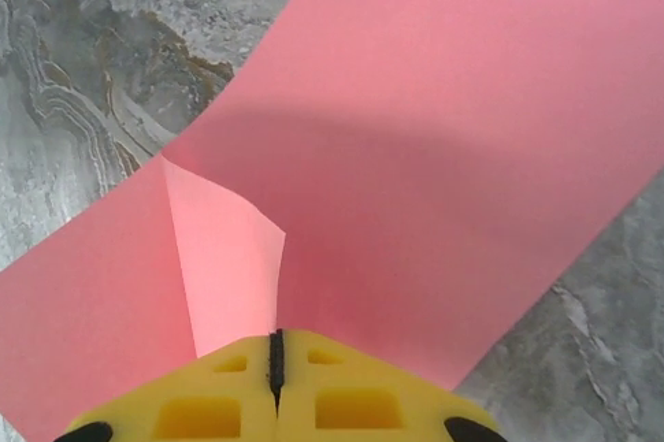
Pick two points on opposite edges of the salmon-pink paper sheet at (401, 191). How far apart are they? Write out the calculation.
Actual size ≈ 9.3 cm
Endpoints: (255, 53), (526, 310)
Size in the image = √((526 - 255)² + (310 - 53)²) = 373 px
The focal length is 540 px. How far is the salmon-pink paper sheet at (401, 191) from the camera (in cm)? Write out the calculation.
Depth = focal length · actual size / size in the image = 540 · 9.3 / 373 = 13.5 cm
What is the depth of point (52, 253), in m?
0.170
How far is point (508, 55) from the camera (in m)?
0.120
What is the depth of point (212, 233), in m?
0.151
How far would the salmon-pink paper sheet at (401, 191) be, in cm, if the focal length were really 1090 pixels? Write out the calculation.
Depth = focal length · actual size / size in the image = 1090 · 9.3 / 373 = 27.2 cm
